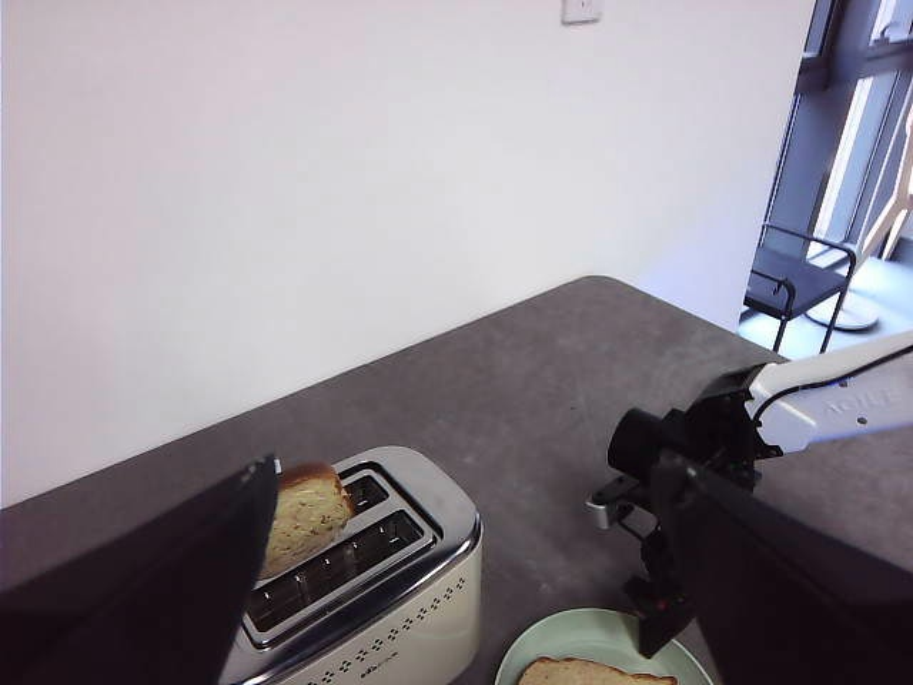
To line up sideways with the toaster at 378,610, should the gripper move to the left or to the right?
left
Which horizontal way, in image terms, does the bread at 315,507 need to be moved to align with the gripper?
right
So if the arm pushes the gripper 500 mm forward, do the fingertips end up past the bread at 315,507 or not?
Yes.
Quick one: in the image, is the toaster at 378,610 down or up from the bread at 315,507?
down
